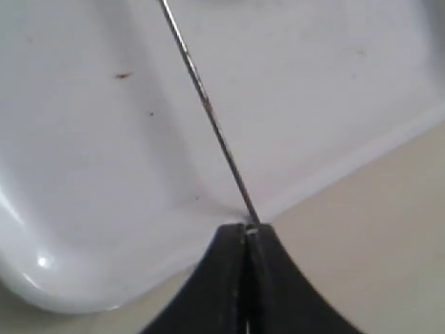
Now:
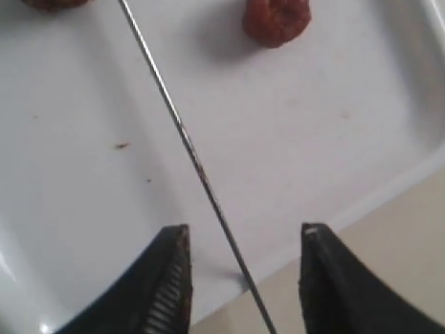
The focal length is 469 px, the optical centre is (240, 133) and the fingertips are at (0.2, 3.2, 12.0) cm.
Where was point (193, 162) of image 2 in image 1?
[198, 93]
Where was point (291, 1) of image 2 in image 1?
out of view
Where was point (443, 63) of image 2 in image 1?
out of view
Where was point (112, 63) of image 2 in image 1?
out of view
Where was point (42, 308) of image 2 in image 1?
[40, 242]
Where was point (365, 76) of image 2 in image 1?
[385, 8]
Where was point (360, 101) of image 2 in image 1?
[378, 37]
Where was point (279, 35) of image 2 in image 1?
out of view
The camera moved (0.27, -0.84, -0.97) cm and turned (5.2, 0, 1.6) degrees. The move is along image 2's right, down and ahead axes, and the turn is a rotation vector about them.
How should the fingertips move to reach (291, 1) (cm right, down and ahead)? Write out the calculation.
Same point in image 1: out of view, so can't triangulate
Depth by eye ≈ 15.9 cm
Right of the camera = (x - centre x) × depth / focal length = (291 - 240) × 15.9 / 469 = 1.7 cm
Down from the camera = (y - centre y) × depth / focal length = (1 - 133) × 15.9 / 469 = -4.5 cm
Offset = (right, down, depth) - fingertips = (1.7, -4.5, 15.9) - (0.2, 3.2, 12.0) = (1.5, -7.7, 3.9) cm
If I closed now, would that point be between the fingertips? no
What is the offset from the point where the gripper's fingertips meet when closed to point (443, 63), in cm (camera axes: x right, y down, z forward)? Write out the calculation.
Same point in image 1: out of view, so can't triangulate
Depth by eye ≈ 18.9 cm
Right of the camera = (x - centre x) × depth / focal length = (443 - 240) × 18.9 / 469 = 8.2 cm
Down from the camera = (y - centre y) × depth / focal length = (63 - 133) × 18.9 / 469 = -2.8 cm
Offset = (right, down, depth) - fingertips = (8.2, -2.8, 18.9) - (0.2, 3.2, 12.0) = (8.0, -6.0, 6.9) cm
If I closed now, would that point be between the fingertips? no
